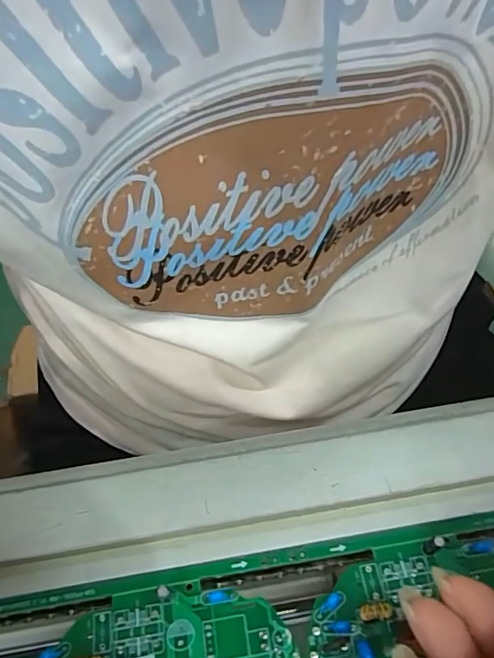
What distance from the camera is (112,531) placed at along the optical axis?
6.95 inches

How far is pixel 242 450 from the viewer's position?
198 millimetres

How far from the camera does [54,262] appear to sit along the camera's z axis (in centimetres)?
21.1

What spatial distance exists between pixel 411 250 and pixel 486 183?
41mm

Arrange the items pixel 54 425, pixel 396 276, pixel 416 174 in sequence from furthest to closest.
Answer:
1. pixel 54 425
2. pixel 396 276
3. pixel 416 174

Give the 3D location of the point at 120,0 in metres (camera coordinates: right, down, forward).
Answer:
(-0.034, -0.088, 0.148)

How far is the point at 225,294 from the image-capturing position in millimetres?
226

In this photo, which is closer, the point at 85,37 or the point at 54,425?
the point at 85,37

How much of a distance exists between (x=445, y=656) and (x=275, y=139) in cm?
16.3

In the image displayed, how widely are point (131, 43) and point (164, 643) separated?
194mm

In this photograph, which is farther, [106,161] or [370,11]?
[106,161]

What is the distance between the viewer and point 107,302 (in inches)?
8.85

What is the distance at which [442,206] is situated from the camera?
0.731 feet

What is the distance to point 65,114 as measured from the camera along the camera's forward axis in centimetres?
16.1

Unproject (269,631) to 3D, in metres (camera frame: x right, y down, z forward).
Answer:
(0.008, 0.110, 0.161)

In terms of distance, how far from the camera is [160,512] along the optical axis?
18.1 cm

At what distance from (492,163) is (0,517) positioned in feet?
0.80

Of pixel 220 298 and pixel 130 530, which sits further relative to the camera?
pixel 220 298

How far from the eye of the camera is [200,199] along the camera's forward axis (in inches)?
7.36

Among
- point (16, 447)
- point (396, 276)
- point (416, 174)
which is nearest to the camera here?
point (416, 174)

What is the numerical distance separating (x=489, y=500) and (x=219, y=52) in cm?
18.4

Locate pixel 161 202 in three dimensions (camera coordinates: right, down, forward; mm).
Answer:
(-31, -45, 187)

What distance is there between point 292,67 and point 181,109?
38 mm
